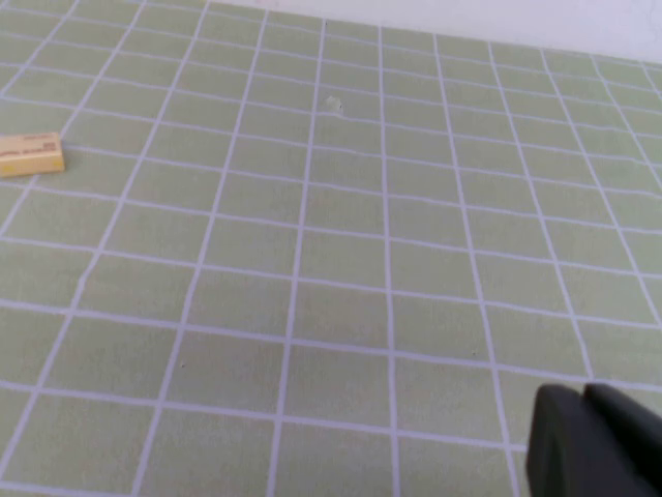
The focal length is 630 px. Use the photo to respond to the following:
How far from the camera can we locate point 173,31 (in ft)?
1.59

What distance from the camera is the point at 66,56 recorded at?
43.5 cm

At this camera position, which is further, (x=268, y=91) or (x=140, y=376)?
(x=268, y=91)

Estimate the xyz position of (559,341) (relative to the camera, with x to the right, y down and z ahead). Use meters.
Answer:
(0.117, 0.040, 0.322)

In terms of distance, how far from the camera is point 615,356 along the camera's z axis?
320 millimetres

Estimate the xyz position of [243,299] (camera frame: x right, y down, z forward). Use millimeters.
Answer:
(-42, 19, 307)

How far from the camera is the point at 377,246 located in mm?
349

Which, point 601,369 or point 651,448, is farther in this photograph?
point 601,369

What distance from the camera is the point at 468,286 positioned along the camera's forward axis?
339 millimetres

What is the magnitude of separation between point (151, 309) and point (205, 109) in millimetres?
175

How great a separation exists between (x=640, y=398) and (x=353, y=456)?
0.485 feet

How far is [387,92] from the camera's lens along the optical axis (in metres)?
0.47

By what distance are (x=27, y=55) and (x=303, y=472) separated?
34.6cm

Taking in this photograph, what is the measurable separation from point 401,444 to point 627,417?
0.572 ft

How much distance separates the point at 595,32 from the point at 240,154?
0.36 meters

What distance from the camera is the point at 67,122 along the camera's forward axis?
383 millimetres

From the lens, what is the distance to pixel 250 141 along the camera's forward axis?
40.1 cm

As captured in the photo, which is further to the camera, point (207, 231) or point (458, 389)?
point (207, 231)

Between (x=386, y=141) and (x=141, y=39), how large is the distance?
20.1cm

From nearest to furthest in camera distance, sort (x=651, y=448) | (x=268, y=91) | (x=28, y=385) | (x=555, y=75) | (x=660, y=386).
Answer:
1. (x=651, y=448)
2. (x=28, y=385)
3. (x=660, y=386)
4. (x=268, y=91)
5. (x=555, y=75)

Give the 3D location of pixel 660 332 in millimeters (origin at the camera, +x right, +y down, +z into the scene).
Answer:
(176, 38, 337)

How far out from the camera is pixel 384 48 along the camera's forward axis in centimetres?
52.0

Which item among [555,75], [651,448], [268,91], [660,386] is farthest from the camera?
[555,75]
